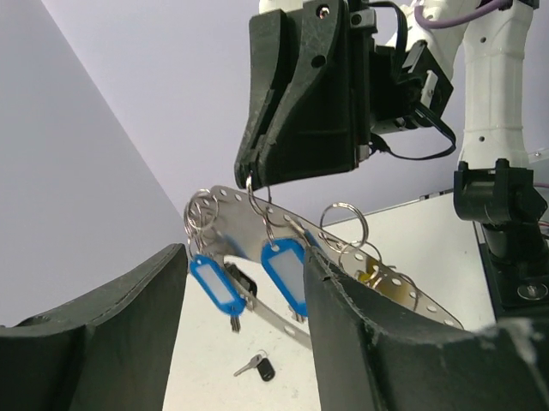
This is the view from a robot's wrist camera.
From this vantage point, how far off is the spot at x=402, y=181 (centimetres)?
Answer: The spot at x=402, y=181 sits about 83.7 cm away.
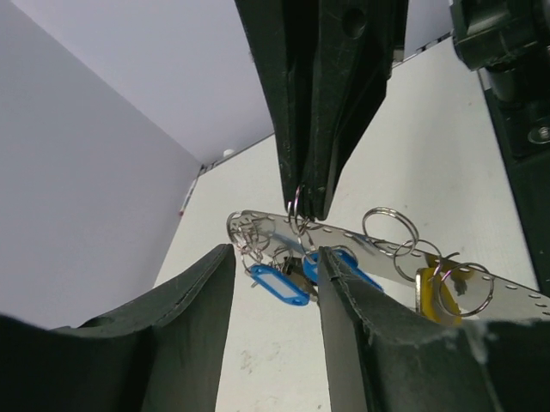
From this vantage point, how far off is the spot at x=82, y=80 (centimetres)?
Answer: The spot at x=82, y=80 sits about 88.5 cm away.
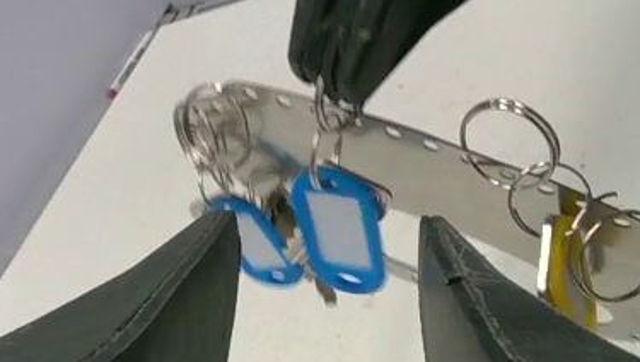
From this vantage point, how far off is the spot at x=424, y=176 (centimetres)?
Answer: The spot at x=424, y=176 sits about 17.5 cm away.
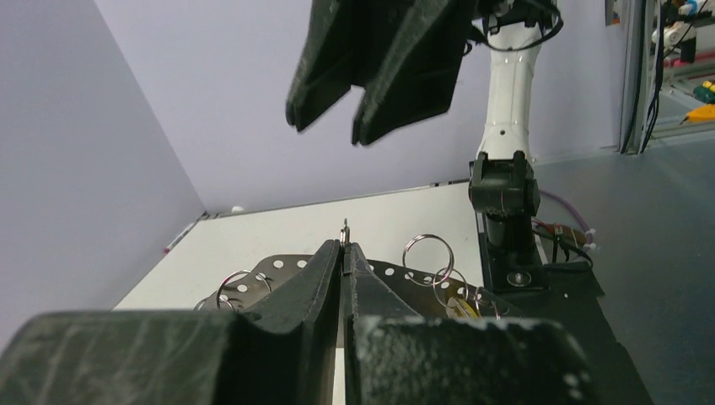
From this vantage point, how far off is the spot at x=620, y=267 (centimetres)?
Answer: The spot at x=620, y=267 sits about 46.4 cm away.
